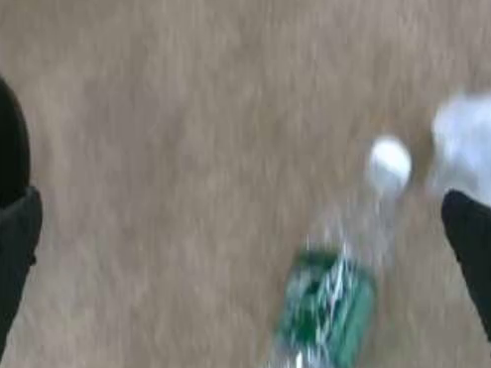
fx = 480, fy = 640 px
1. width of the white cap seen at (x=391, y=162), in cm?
3
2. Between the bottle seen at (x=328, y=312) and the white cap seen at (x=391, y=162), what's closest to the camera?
bottle
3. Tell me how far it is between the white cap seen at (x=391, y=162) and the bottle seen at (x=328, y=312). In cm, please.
12
